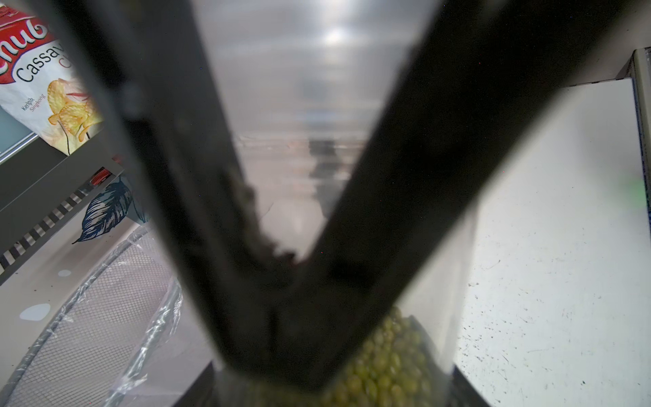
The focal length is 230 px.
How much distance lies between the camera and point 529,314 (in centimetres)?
28.0

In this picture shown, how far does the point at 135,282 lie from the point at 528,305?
0.525 metres

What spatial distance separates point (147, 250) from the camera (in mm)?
316

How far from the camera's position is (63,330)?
270 millimetres

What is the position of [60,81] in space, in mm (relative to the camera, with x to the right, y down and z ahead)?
(-400, -167, 346)

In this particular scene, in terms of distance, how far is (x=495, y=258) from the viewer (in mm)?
332

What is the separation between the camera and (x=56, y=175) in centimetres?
30.5

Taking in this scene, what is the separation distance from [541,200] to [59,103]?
0.750m

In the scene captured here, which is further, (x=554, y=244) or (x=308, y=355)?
(x=554, y=244)

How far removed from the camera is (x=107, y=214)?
1.566ft

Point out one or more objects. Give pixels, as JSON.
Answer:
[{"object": "beans", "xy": [387, 367]}]

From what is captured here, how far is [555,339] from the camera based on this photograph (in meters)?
0.258

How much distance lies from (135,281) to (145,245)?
0.055 meters

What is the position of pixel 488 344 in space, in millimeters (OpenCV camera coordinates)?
(203, 168, 281)

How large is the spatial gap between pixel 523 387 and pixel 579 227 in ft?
0.694

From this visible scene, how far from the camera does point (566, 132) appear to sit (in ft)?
1.288

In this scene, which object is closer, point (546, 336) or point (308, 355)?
point (308, 355)

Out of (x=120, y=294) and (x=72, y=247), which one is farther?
(x=72, y=247)
